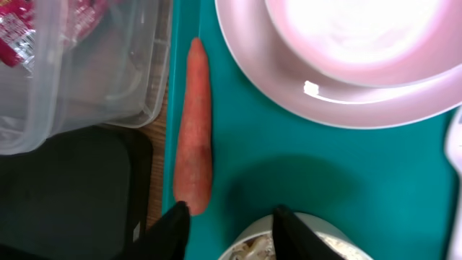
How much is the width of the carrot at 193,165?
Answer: 2.2 cm
